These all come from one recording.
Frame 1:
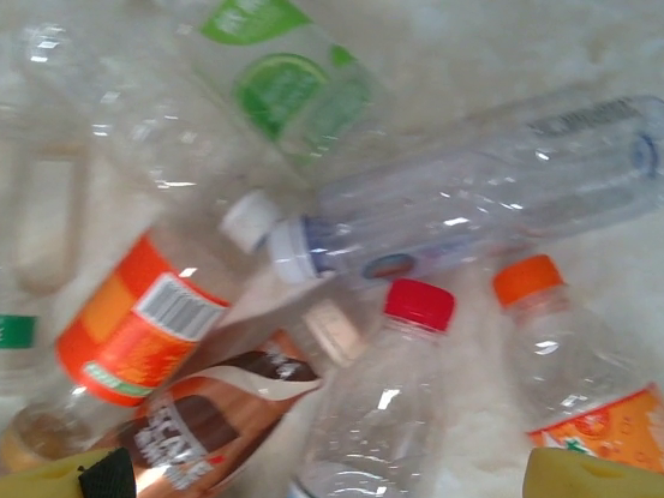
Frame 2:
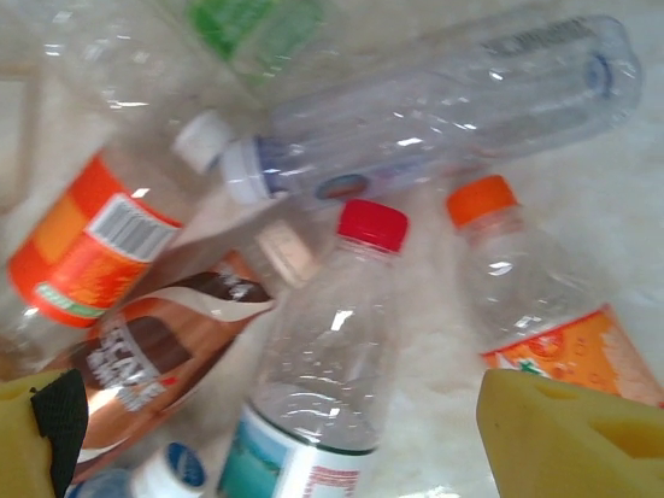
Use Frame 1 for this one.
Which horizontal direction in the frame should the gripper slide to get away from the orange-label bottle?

right

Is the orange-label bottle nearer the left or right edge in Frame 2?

left

